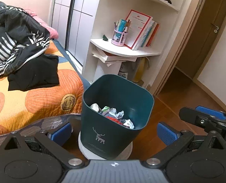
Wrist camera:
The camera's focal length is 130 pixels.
Measured from the camera, the square dark-green plastic waste bin near (x=115, y=124) is 366mm away.
In this image, the brown wooden floor near (x=169, y=114) is behind the orange flowered quilted bedspread near (x=18, y=102) by roughly 755mm.
From the viewpoint, the surface at (x=164, y=55) is farther than the surface at (x=91, y=134) by approximately 602mm.
The real-world distance between the brown wooden floor near (x=169, y=114) and the square dark-green plastic waste bin near (x=115, y=124) is approximately 948mm.
The distance from the camera to the surface at (x=209, y=33) is 1492mm.
From the viewpoint of this photo, the surface at (x=205, y=85) is 1788mm away.
